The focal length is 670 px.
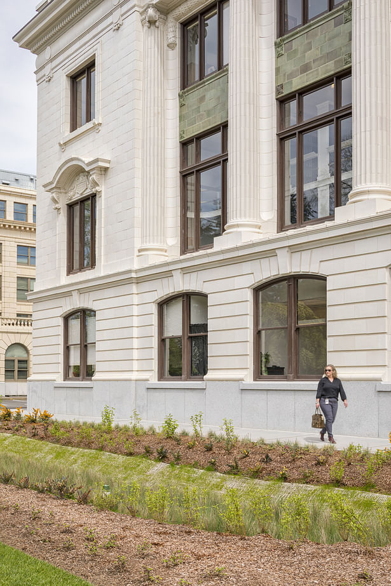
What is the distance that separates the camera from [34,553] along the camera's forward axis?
7.28m

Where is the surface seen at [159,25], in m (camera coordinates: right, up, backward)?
(-1.40, 10.53, -26.47)

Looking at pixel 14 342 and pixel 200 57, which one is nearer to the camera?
pixel 200 57

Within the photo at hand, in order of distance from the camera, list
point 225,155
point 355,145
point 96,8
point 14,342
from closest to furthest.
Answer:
1. point 355,145
2. point 225,155
3. point 96,8
4. point 14,342

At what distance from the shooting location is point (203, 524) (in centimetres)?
866

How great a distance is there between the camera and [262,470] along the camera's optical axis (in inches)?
454

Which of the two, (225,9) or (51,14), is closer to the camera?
(225,9)

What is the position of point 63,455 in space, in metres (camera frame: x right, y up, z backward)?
(-3.14, -3.88, -16.08)

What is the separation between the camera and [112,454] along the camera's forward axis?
49.2 ft

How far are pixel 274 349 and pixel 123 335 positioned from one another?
26.0 feet

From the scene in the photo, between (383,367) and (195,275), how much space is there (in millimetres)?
8294

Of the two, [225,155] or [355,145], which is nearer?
[355,145]

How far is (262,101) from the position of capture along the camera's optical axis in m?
22.2

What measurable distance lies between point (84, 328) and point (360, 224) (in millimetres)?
15534

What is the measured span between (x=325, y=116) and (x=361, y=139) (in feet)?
6.92

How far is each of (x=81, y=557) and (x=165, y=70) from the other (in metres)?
22.6

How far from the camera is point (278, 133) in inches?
846

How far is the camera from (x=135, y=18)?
2686cm

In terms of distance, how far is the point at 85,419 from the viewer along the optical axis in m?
26.6

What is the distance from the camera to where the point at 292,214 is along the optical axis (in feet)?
69.3

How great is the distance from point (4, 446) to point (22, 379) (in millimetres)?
49267

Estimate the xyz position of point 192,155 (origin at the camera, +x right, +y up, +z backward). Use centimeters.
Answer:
(-12, 521, -2545)

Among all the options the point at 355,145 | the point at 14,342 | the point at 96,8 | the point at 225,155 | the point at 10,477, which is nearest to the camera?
the point at 10,477
